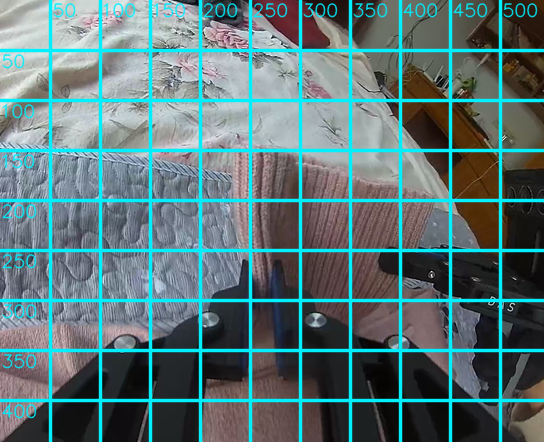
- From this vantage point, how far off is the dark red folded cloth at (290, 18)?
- 779 millimeters
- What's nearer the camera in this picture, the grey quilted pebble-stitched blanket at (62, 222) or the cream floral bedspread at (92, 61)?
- The grey quilted pebble-stitched blanket
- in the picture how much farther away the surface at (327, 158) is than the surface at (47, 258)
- 275 millimeters
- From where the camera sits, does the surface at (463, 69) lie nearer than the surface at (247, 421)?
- No
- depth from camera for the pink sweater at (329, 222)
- 164 millimeters
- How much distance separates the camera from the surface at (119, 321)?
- 165 millimeters
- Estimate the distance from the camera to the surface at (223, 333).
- 76 millimeters
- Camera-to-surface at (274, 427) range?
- 168 millimeters
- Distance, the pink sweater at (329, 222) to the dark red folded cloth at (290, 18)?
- 959 millimeters
